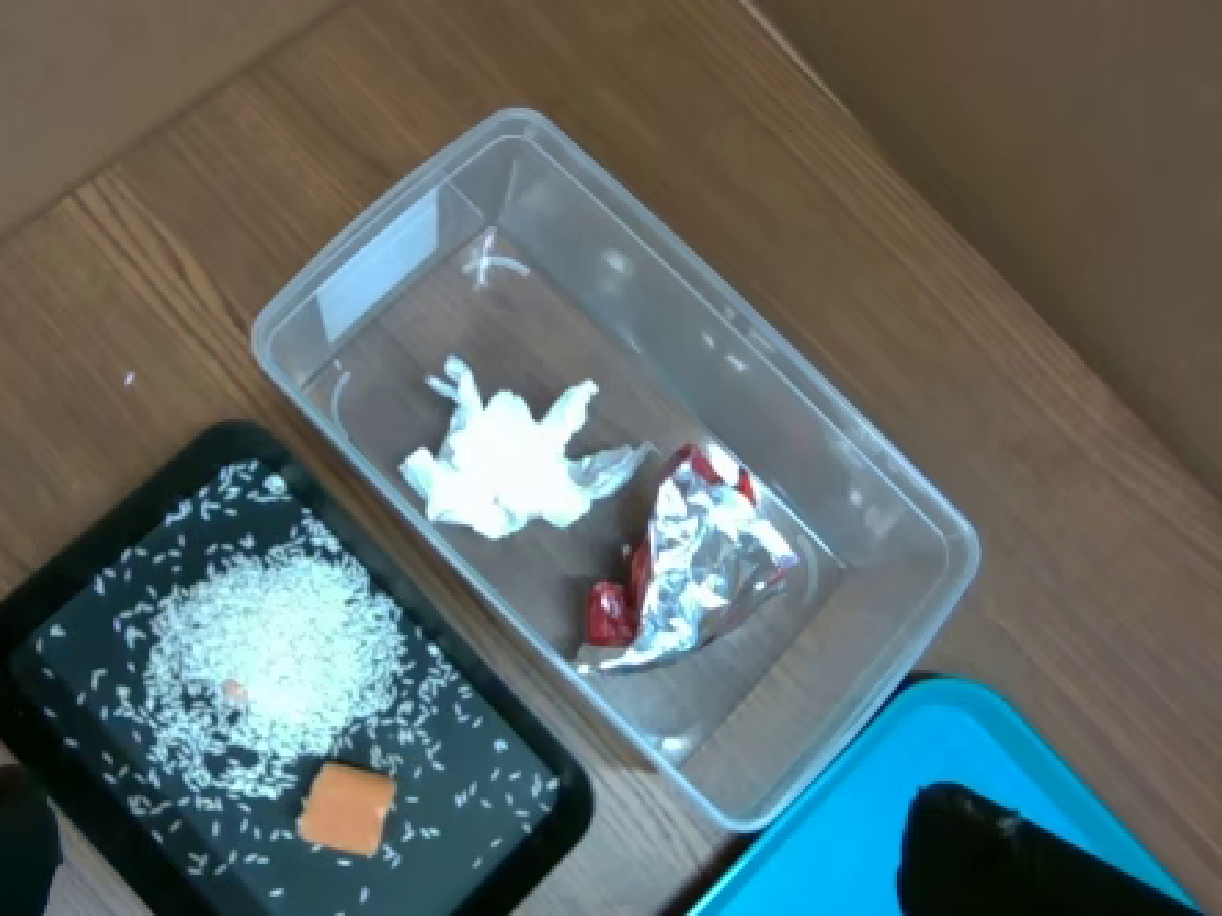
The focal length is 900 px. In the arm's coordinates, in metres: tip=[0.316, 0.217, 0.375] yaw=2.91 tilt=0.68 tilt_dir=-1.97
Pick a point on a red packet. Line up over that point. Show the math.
Red packet: at (613, 613)
Spot straight below the gripper: (376, 713)
Offset right in the image: about 0.114 m
Offset up in the image: about 0.051 m
Image right, in the arm's axes = (cos(yaw), sin(yaw)) = (cos(2.91), sin(2.91)) = (-0.973, 0.230)
Image up, in the arm's axes = (-sin(yaw), cos(yaw)) = (-0.230, -0.973)
Move = offset right * image right + offset up * image up = 0.114 * (-0.973, 0.230) + 0.051 * (-0.230, -0.973) = (-0.123, -0.023) m
Goal = tip + move = (0.316, 0.217) + (-0.123, -0.023) = (0.193, 0.194) m
Length of the move = sqrt((-0.123)^2 + (-0.023)^2) = 0.125 m
Lined up before moving (within 0.02 m)? 0.125 >= 0.02, so no
